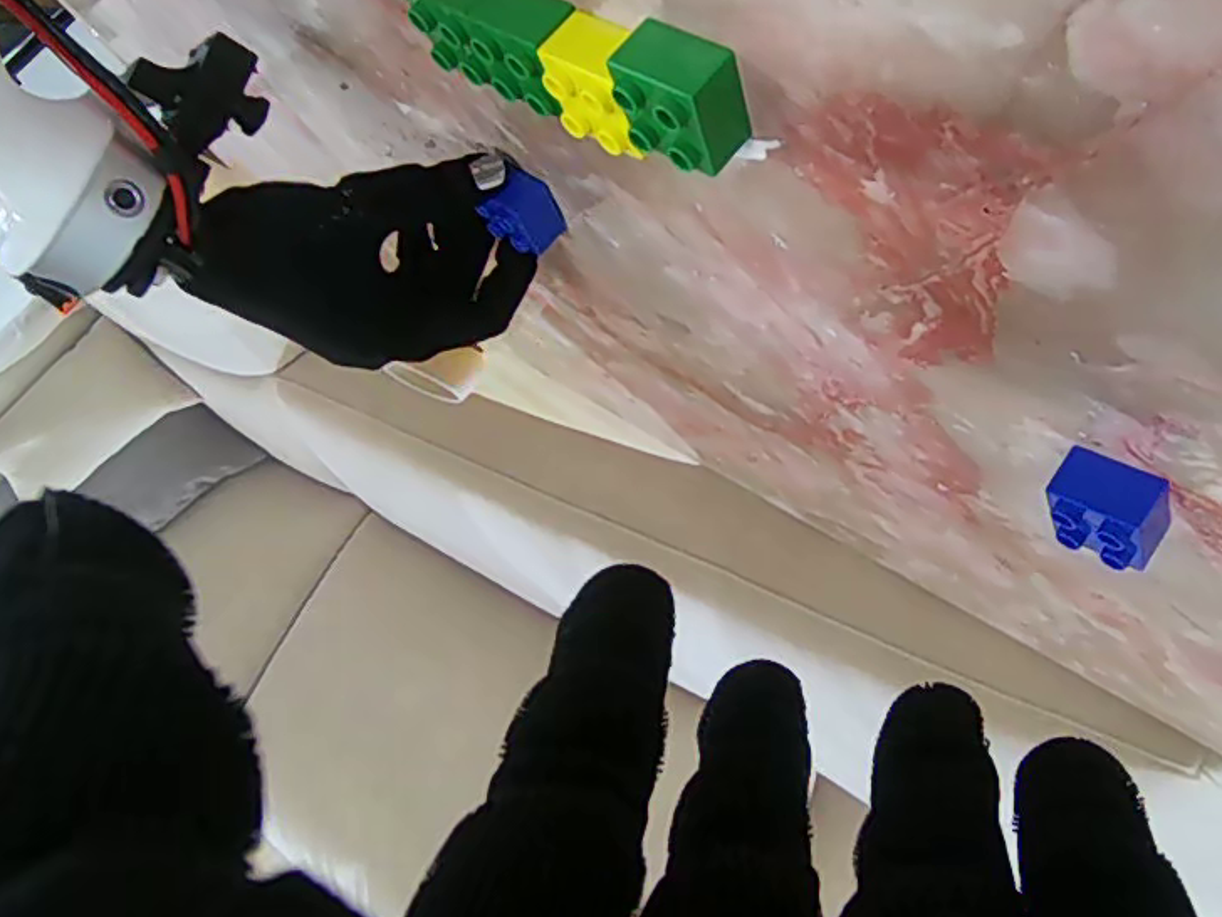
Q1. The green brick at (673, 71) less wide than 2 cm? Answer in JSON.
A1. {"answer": false}

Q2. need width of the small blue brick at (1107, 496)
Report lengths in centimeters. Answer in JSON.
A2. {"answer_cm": 3.8}

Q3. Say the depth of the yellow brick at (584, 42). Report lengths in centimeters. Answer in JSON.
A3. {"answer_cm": 26.3}

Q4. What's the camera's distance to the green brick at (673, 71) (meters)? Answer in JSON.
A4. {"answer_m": 0.245}

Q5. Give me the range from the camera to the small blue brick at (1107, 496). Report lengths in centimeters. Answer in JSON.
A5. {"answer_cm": 28.8}

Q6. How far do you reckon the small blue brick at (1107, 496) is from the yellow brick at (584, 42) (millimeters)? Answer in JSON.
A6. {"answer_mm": 209}

